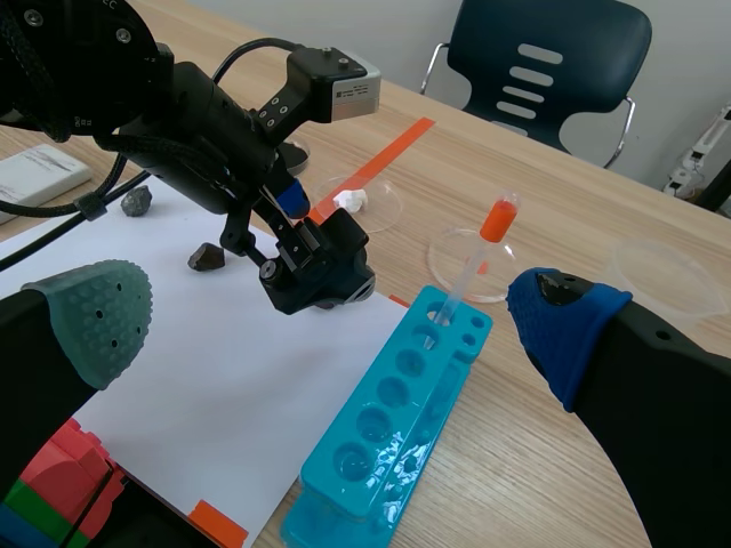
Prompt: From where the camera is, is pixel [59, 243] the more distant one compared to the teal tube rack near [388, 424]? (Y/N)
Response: Y

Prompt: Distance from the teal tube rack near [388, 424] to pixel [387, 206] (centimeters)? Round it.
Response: 28

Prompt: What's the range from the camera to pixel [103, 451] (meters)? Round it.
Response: 0.26

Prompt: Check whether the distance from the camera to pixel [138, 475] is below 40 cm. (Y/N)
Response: Y

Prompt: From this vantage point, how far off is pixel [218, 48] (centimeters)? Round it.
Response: 67

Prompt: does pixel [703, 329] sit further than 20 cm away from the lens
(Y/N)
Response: Y

